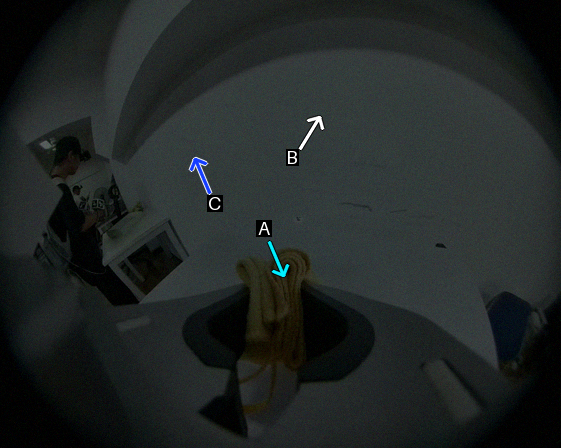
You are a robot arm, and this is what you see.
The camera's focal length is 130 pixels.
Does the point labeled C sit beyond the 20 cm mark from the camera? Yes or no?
yes

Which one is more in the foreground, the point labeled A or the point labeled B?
the point labeled A

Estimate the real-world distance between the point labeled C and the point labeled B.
46.4 cm

